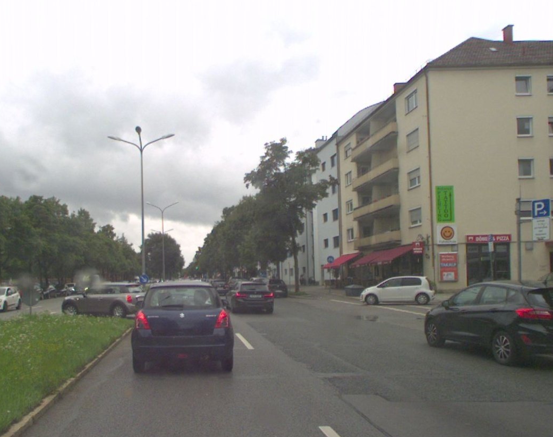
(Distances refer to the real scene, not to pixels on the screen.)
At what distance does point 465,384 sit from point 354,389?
1705 mm

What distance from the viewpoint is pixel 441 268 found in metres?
35.8

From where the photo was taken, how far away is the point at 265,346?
11.4 metres

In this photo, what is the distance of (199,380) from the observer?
24.9 feet

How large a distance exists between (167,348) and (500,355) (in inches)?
234

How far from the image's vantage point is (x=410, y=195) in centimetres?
4016

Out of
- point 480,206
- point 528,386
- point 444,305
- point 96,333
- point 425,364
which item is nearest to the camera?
point 528,386

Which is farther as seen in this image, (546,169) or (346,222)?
(346,222)

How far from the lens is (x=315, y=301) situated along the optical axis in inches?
1283

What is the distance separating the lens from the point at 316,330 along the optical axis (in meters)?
15.4

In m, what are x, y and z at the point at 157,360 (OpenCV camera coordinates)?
(-2.00, 2.32, 8.16)

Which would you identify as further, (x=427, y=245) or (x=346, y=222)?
(x=346, y=222)

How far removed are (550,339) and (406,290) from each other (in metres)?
18.2

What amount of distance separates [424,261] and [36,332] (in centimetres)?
3044

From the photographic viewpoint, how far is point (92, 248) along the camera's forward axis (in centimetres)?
7512

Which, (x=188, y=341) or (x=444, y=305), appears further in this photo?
(x=444, y=305)

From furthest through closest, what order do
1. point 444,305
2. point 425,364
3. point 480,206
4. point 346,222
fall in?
point 346,222, point 480,206, point 444,305, point 425,364

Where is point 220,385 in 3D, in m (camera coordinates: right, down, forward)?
(-0.88, 2.52, 7.62)

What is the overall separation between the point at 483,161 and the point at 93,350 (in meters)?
33.5

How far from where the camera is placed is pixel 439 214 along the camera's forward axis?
3649cm

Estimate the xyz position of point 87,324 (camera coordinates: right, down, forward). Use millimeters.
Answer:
(-4986, 2707, 12635)

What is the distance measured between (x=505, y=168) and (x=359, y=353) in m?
30.6

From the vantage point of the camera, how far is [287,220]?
39820 mm
